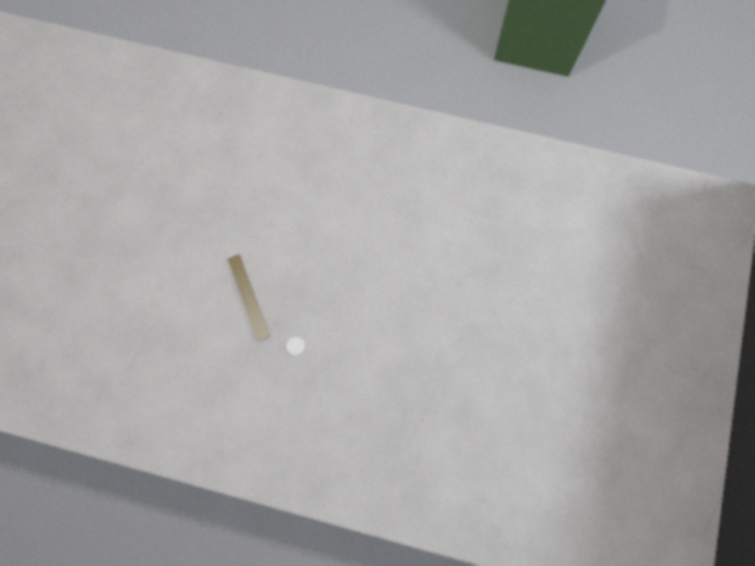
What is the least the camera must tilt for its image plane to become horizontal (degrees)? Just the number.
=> 15
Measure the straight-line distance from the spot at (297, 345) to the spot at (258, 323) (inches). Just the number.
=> 2.4
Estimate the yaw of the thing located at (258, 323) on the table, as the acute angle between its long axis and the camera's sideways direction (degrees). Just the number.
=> 68
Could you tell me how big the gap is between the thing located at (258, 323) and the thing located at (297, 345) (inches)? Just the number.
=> 1.0
